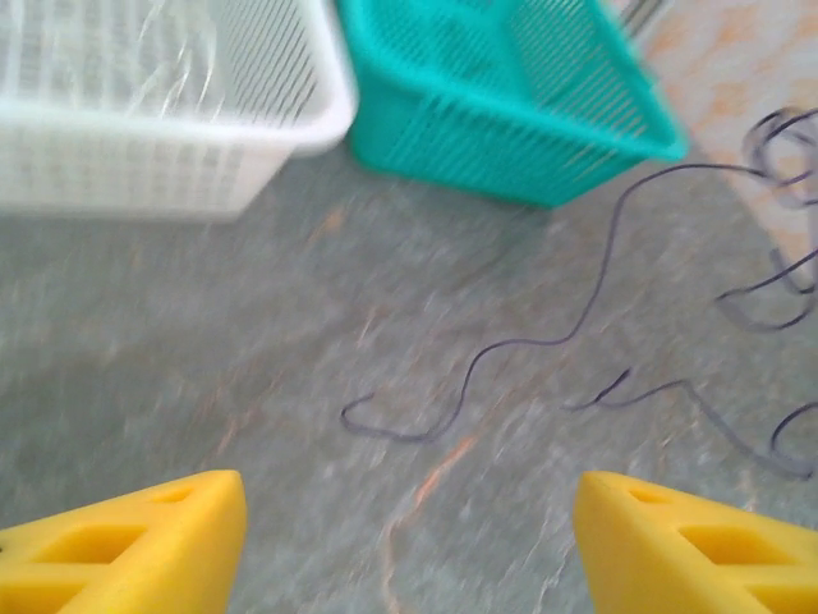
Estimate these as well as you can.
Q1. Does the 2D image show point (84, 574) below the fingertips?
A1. yes

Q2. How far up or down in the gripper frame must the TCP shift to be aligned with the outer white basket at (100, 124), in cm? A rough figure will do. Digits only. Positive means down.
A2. -5

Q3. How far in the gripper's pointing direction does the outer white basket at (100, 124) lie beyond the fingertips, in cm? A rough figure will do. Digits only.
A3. 12

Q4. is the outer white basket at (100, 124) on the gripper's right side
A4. no

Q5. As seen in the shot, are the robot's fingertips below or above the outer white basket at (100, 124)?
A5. below

